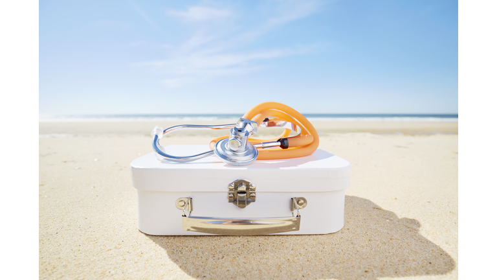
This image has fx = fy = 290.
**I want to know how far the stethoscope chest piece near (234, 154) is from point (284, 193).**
roughly 6.6 cm

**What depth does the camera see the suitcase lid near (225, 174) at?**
roughly 29.3 cm

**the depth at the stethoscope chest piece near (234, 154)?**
roughly 30.3 cm

